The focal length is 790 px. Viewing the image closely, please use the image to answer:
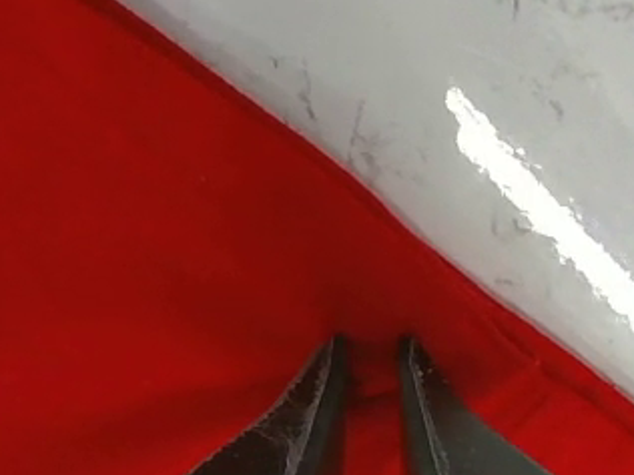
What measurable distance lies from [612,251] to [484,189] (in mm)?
28

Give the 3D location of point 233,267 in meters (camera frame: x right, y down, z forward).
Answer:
(-0.015, 0.006, 0.147)

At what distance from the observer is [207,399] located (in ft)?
0.505

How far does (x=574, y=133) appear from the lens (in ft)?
0.462

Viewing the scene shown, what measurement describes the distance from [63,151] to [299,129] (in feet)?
0.138

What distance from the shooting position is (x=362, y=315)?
5.87 inches

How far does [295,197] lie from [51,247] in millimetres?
46

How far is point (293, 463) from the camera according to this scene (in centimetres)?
8.9

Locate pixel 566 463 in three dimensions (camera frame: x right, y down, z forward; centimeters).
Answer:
(5.2, 4.7, 15.7)

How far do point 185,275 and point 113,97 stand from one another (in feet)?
0.112

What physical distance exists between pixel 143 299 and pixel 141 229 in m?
0.013

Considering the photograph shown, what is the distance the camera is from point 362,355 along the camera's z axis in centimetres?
15.1

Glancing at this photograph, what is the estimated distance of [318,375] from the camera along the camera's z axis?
12.5 cm

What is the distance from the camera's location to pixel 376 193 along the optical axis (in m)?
0.146

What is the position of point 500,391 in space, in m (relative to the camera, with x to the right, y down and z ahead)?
(0.036, 0.031, 0.153)

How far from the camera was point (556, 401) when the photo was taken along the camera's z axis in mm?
154

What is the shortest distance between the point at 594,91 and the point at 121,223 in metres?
0.089

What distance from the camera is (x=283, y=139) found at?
0.463 ft
